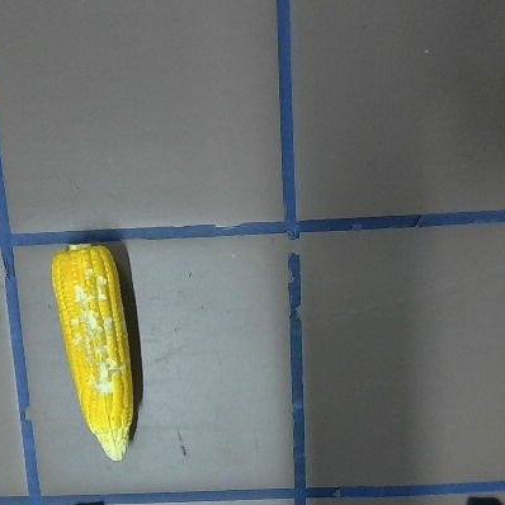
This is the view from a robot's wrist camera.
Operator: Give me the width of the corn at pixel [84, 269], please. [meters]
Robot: About 0.046 meters across.
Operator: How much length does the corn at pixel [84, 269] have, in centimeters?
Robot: Looks like 18.0 centimeters.
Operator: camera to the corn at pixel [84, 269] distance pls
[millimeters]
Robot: Around 444 millimeters.
